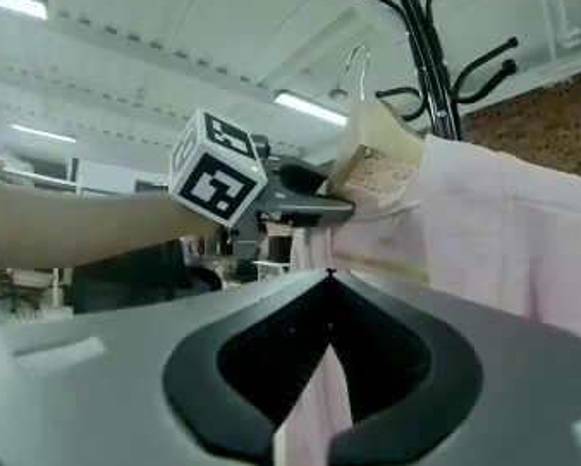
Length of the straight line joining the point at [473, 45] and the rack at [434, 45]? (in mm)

It's about 2460 millimeters.

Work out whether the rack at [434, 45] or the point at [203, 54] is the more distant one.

The point at [203, 54].

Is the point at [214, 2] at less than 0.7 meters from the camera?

nope

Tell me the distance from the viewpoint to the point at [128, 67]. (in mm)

2375 millimeters or so.

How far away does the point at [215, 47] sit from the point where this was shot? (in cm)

Roughly 204.9 centimeters.

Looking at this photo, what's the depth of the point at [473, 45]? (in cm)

Maybe 165.4 centimeters.

